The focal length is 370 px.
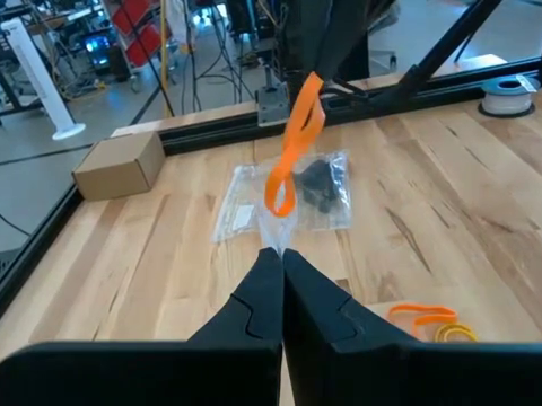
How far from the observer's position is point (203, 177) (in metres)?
0.528

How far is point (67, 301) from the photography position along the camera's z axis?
0.368 m

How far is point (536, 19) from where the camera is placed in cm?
303.0

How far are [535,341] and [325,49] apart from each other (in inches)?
9.78

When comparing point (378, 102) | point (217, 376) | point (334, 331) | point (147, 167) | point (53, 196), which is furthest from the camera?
point (53, 196)

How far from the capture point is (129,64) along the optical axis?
3476 mm

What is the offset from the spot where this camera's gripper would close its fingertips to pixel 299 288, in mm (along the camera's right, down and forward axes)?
(3, -2, -30)

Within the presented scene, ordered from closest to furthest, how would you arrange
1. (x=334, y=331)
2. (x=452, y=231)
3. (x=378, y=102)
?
(x=334, y=331) < (x=452, y=231) < (x=378, y=102)

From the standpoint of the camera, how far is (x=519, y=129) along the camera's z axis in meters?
0.482

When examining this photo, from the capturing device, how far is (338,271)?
341 mm

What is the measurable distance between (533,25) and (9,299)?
12.306 feet

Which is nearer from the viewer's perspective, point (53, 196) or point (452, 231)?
point (452, 231)

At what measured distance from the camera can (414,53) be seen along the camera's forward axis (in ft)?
8.830

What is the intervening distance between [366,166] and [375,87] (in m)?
0.242

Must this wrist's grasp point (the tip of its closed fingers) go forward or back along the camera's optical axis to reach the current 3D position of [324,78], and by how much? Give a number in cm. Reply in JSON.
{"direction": "forward", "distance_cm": 4.9}

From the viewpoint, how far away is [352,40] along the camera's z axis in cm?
16.0

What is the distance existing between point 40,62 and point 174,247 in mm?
3060

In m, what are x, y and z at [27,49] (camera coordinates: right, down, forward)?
(-1.826, -1.158, 2.618)

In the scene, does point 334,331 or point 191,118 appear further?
point 191,118

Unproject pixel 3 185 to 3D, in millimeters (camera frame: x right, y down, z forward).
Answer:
(-1898, -125, 2465)

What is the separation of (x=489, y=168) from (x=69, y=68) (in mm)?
4173

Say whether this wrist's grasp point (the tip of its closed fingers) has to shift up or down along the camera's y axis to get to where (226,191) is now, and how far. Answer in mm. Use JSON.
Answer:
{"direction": "up", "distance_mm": 36}

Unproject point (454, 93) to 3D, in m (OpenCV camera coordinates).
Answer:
(0.274, -0.165, 0.565)

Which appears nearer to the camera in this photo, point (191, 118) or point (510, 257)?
point (510, 257)

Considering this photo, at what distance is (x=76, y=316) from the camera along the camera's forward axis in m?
0.349

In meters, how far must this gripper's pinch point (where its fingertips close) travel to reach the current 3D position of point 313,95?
0.083

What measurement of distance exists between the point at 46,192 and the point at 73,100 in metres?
2.100
